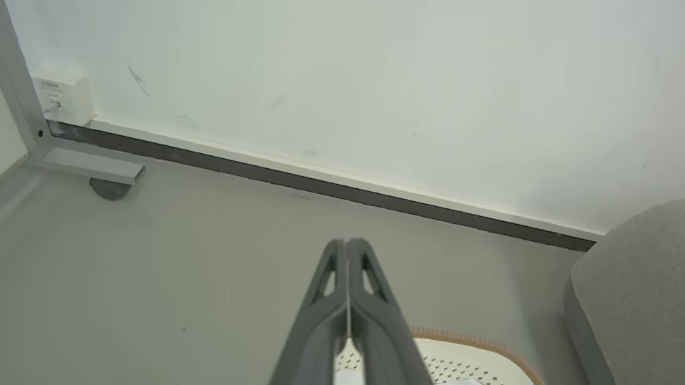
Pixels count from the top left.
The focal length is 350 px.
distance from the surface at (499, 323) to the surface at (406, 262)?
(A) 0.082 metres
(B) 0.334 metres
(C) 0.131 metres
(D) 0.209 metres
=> (D)
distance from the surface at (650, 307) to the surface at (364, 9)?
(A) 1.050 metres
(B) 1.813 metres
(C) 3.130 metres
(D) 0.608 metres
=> (D)
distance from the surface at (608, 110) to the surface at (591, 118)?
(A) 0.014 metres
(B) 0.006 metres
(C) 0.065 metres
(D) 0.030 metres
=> (D)
